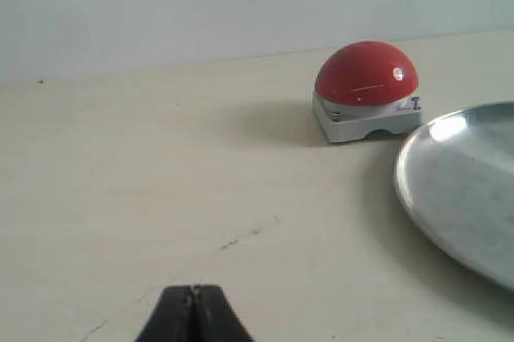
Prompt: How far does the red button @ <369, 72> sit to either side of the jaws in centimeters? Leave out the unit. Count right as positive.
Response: +16.1

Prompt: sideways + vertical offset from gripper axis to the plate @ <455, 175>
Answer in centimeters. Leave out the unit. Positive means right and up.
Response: [+21.3, -6.3]

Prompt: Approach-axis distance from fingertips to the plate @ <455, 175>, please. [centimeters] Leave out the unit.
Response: 28.7

